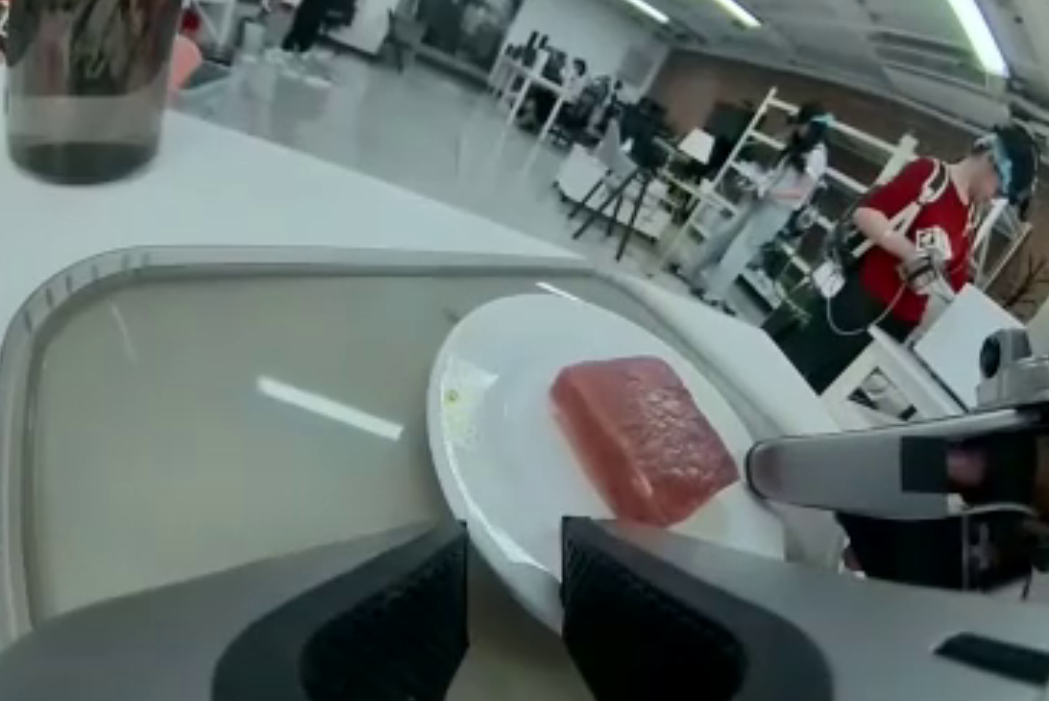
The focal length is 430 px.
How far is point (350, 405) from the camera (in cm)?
13.6
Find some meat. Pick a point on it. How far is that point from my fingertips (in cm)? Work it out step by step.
Where the fingertips would meet: at (553, 502), depth: about 11.0 cm
Meat: at (629, 416), depth: about 14.9 cm
Ahead = object depth - fingertip depth = 14.9 - 11.0 = 3.9 cm
Right of the fingertips: about 3.0 cm
Down from the fingertips: about -1.3 cm
Total distance = sqrt(ahead^2 + right^2 + down^2) = sqrt(3.9^2 + 3.0^2 + (-1.3)^2) = 5.1 cm
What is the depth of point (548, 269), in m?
0.300
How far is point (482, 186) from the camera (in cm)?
298.7
